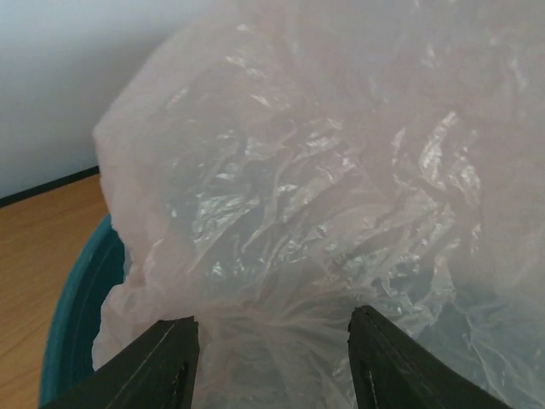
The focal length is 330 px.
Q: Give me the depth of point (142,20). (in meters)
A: I'd estimate 0.390m.
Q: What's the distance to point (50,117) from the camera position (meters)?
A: Its depth is about 0.406m.
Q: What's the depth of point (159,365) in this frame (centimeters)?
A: Depth: 6.6cm.
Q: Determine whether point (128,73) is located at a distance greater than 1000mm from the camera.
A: No.
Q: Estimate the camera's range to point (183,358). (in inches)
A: Close to 3.2in.
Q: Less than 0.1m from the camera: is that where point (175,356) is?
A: Yes.
